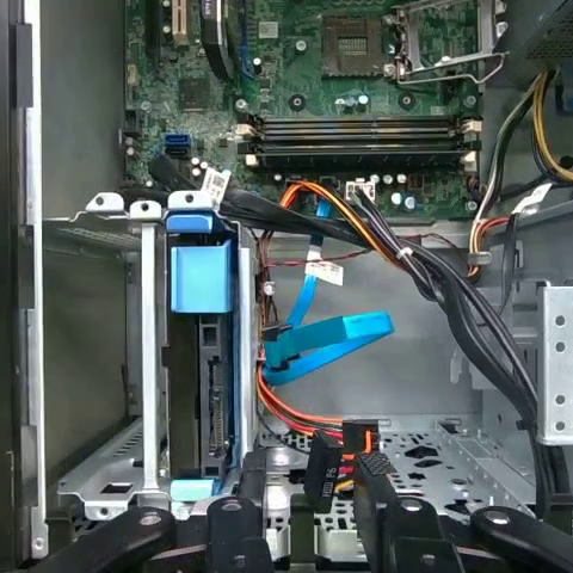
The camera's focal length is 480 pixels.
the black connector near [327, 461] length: 28 millimetres
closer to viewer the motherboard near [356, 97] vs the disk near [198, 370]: The disk
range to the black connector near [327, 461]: 165 millimetres
